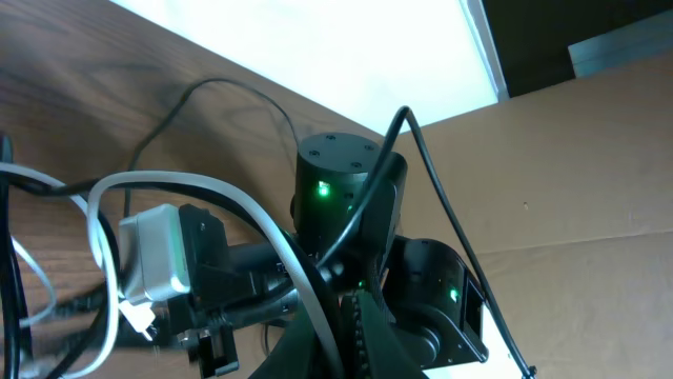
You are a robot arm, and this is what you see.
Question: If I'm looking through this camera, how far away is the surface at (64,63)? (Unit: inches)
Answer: Approximately 14.0 inches.

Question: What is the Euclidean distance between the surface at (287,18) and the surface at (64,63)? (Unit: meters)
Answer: ~0.279 meters

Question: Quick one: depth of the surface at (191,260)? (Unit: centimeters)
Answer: Somewhere near 15.6 centimeters.

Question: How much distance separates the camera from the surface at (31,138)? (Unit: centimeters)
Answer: Approximately 31.7 centimeters.

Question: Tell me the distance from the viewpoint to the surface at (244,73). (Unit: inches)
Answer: 23.6 inches, roughly.

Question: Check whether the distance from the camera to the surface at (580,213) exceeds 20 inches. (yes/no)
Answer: Yes

